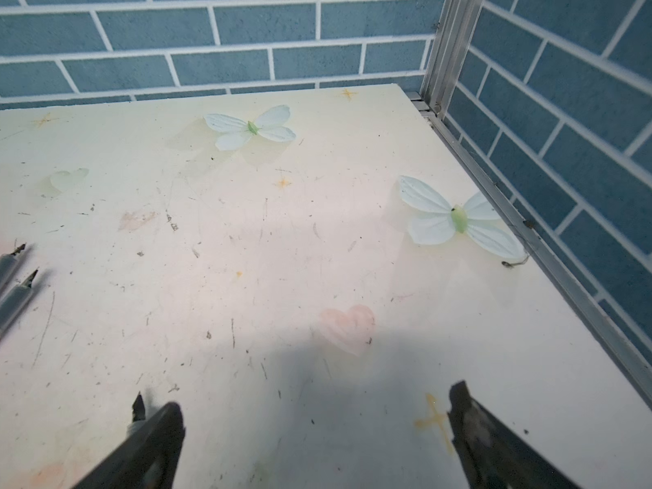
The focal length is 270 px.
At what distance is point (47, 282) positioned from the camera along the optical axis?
0.187m

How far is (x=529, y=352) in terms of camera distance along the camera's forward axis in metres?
0.173

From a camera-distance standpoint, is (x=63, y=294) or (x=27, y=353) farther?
(x=63, y=294)

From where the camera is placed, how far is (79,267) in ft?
0.644

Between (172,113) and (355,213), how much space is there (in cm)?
26.8

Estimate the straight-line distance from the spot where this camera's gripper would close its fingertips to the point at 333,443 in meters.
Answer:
0.062

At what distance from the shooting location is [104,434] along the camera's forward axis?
0.439ft

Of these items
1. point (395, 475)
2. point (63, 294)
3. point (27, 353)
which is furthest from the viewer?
point (63, 294)

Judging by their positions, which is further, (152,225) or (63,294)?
(152,225)

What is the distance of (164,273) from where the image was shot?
0.196 metres

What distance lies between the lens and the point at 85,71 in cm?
33.4

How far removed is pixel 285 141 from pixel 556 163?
0.273m

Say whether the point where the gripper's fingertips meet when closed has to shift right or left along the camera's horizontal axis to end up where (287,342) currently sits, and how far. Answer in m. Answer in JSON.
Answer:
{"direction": "left", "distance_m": 0.019}

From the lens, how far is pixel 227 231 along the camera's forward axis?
224mm

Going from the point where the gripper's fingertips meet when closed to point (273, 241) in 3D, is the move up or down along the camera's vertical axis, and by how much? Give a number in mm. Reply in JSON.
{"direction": "up", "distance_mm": 56}

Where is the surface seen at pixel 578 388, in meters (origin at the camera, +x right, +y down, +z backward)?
(0.145, 0.078, -0.161)

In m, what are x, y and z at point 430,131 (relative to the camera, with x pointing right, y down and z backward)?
(0.122, -0.124, -0.335)

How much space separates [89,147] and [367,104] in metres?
0.328

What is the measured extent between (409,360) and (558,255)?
0.732 ft

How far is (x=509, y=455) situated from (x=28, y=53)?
0.524 metres

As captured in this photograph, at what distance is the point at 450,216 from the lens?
0.246m

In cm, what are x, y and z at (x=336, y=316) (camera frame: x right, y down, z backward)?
(0.7, 4.5, -18.1)

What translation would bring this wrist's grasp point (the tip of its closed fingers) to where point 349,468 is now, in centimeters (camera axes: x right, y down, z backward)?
(1.6, 4.9, -4.0)

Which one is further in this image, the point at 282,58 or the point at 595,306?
the point at 282,58

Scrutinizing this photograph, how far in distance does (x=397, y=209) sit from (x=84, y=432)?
252 mm

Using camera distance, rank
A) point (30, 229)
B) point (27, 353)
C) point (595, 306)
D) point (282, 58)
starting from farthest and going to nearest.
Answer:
1. point (282, 58)
2. point (595, 306)
3. point (30, 229)
4. point (27, 353)

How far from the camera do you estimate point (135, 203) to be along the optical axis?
241mm
